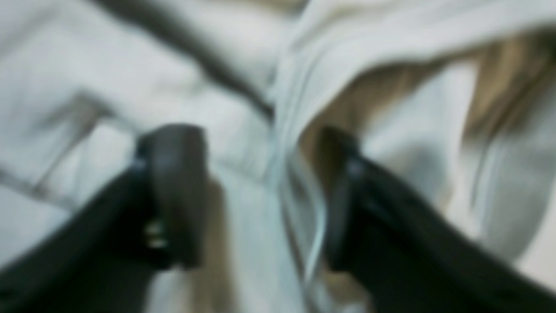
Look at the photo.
What distance is the spot at 99,39 from the camera at? A rough figure will do. Tell me briefly. -> Roughly 131mm.
Is the camera more than 200mm away from the spot at 144,26? Return a boolean. -> false
Estimate the true distance between the spot at 536,153 and the spot at 99,39. A rough figure will do. Tell me briefly. -> Around 171mm, point to point.
Say the depth of the spot at 2,104. A rough figure will do. Tell me briefly. -> I'd say 128mm.
What's the camera depth reading for the spot at 26,74? A rough figure will do. Tell me briefly. -> Roughly 128mm from the viewpoint.
Depth reading at the spot at 49,24? A rough figure will do. Tell me briefly. -> Maybe 129mm.
